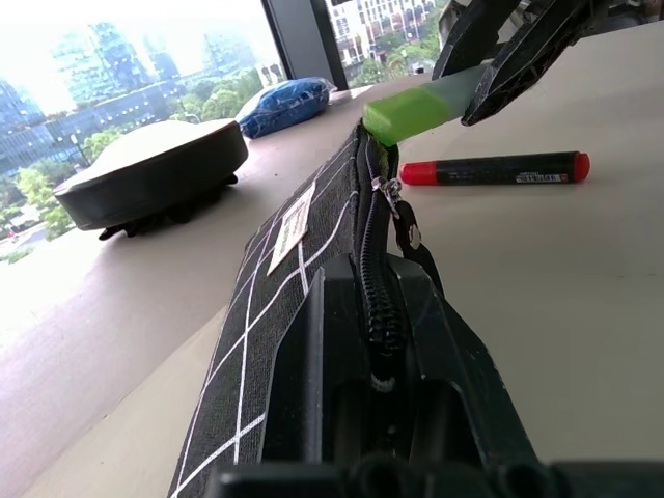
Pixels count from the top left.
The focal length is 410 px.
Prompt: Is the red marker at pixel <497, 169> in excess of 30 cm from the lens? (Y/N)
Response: N

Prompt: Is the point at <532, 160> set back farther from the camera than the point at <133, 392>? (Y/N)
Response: Y

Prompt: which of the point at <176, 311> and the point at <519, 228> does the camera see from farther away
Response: point at <176, 311>

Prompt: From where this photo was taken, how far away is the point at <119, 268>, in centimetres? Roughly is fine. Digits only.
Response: 35

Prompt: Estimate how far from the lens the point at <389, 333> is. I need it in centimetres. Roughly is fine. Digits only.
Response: 7

